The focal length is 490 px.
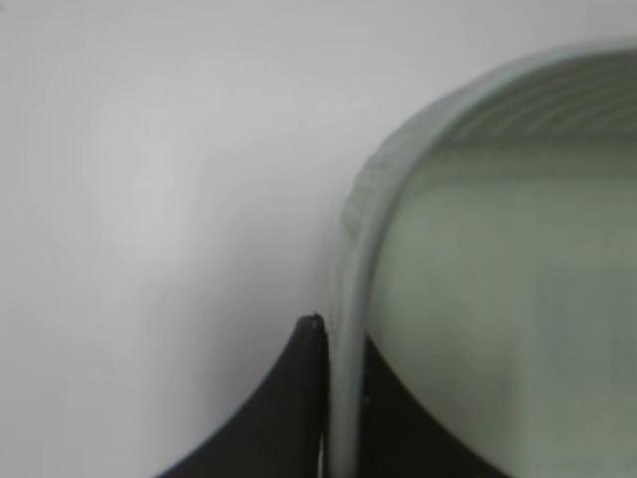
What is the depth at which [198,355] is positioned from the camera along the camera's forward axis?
0.256 meters

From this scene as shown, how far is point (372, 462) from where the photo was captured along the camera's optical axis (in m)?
0.065

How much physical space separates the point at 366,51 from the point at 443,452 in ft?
0.796

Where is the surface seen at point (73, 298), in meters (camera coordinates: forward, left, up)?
(0.241, 0.122, -0.036)

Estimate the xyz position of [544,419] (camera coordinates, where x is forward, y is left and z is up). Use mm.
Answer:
(192, -87, -76)

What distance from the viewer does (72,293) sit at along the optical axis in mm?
241

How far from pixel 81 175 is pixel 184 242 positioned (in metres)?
0.059

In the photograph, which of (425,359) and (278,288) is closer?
(425,359)

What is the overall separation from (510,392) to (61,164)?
0.740ft

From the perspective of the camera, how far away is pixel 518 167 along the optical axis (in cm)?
18.8

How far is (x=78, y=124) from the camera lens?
0.241 metres

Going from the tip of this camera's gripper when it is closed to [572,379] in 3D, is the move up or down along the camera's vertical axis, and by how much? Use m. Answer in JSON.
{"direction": "down", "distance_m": 0.028}

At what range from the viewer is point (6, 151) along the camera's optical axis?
0.767 feet

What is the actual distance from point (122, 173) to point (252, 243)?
0.240ft

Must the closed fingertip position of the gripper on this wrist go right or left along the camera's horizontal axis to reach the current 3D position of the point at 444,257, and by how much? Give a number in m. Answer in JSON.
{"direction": "right", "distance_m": 0.044}

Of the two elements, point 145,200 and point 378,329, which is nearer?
point 378,329

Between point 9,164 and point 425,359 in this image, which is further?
point 9,164

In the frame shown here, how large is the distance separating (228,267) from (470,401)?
0.443 ft

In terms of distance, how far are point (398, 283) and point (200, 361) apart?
128 mm

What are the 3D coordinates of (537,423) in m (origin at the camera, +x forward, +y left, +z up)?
(0.192, -0.084, -0.077)

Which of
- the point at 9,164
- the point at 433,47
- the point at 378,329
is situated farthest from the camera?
the point at 433,47

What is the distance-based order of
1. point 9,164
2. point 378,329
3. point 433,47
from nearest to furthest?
point 378,329 → point 9,164 → point 433,47

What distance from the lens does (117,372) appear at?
0.247 metres

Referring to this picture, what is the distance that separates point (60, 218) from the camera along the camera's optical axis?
239 mm

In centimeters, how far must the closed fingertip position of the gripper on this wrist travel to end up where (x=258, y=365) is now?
15.3

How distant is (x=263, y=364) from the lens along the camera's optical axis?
26.3 cm

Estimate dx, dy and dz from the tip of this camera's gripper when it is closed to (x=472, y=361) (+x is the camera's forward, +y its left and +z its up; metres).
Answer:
(0.066, -0.055, -0.019)
